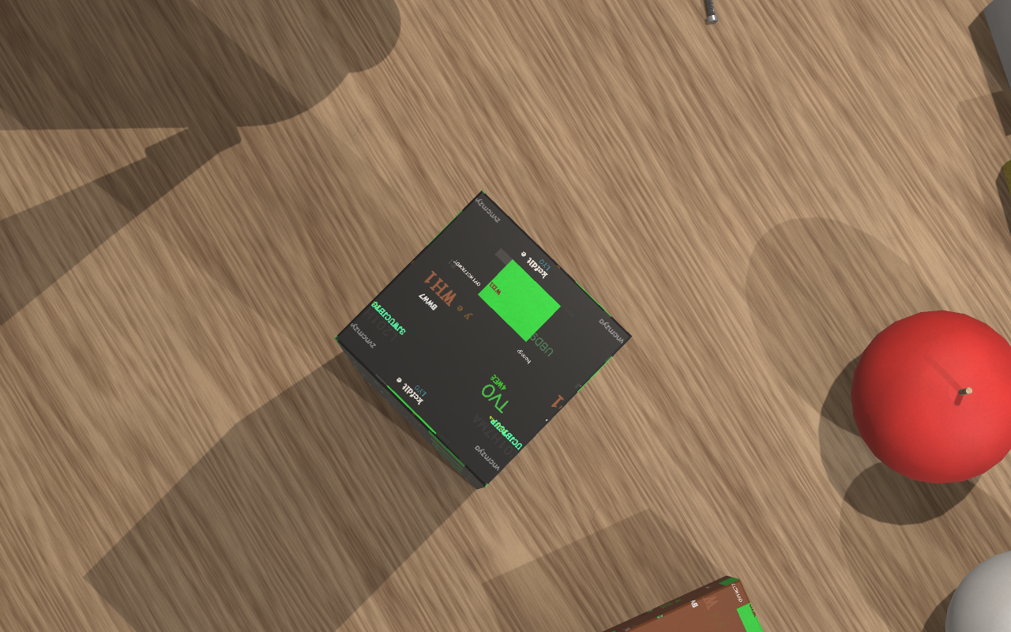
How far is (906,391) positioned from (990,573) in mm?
81

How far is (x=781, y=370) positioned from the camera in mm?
758

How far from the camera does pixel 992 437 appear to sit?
0.699 metres

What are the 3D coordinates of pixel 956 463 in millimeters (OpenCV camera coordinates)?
(177, 58, 703)

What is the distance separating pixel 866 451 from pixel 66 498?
13.22 inches

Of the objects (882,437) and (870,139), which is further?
(870,139)

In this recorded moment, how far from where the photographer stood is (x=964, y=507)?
75.5cm

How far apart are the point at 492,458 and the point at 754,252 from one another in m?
0.235

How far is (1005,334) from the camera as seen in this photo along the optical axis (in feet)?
2.504

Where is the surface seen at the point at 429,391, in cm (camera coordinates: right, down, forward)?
(-2.4, 2.4, 57.1)

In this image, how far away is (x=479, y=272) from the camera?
575 millimetres

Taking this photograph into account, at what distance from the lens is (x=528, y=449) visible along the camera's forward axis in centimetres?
75.2

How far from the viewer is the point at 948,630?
2.349 feet

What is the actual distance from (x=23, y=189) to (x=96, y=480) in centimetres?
12.7

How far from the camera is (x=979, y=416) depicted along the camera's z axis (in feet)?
2.282

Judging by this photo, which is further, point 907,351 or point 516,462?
point 516,462

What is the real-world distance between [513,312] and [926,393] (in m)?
0.205

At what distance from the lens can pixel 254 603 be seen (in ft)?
2.433

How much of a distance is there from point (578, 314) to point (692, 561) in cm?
21.0

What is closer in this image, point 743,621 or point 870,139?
point 743,621

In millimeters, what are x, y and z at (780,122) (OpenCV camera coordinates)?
(118, -83, 769)
